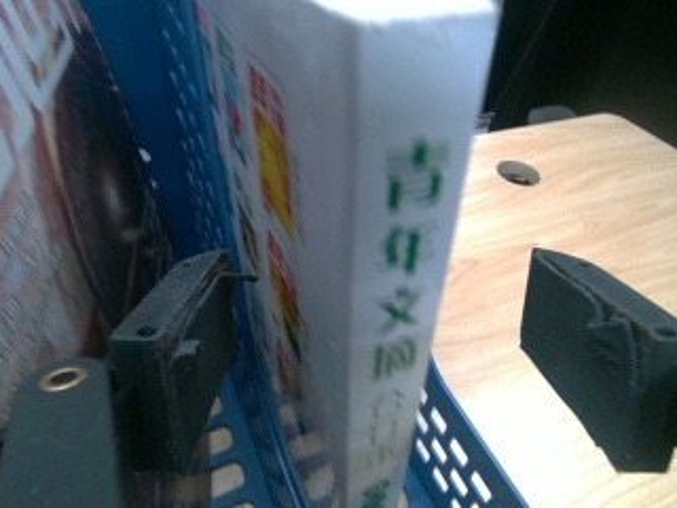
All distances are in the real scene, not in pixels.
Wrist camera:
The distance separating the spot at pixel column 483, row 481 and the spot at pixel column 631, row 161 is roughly 0.509 m.
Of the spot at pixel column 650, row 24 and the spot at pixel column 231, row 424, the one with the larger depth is the spot at pixel column 650, row 24.
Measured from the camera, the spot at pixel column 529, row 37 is 1.411 m away.
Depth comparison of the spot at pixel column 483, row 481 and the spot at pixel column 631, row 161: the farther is the spot at pixel column 631, row 161.
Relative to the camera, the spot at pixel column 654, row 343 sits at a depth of 0.066 m.
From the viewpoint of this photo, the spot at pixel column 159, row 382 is 0.066 m away.
